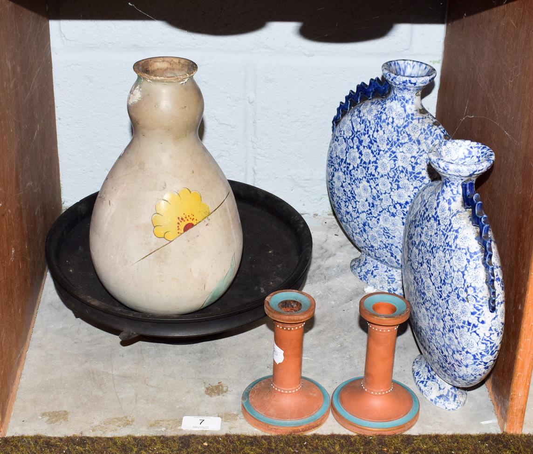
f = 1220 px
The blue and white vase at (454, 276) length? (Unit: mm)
285 mm

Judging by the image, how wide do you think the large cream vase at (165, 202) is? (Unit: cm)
15.0 cm

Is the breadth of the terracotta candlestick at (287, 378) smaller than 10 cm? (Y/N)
Y

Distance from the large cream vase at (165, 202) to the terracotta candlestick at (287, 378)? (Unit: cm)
23.7 cm

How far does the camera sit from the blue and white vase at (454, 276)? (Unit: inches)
50.5 in

